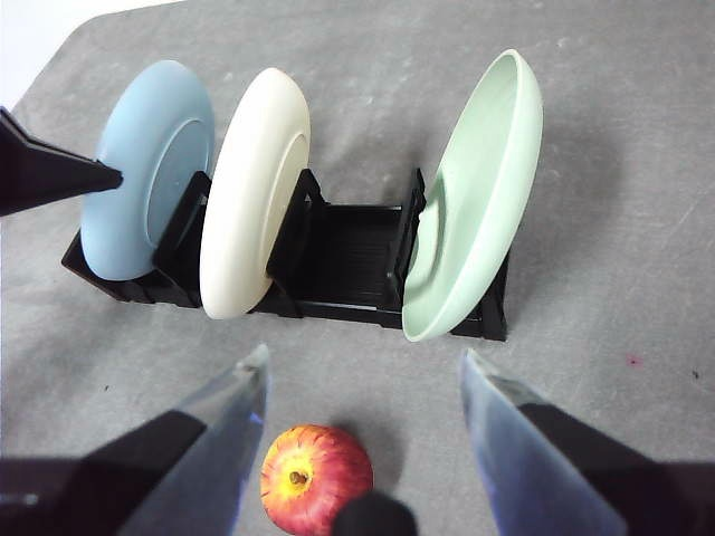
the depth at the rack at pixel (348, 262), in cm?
Approximately 46.2 cm.
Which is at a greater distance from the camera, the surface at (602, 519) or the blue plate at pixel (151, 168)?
That would be the blue plate at pixel (151, 168).
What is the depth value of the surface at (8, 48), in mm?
Somewhere near 901 mm.
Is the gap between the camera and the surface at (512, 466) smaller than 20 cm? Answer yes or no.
yes
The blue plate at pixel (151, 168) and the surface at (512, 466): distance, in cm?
It comes to 37.0 cm.
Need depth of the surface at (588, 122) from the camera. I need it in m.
That's 0.461 m.
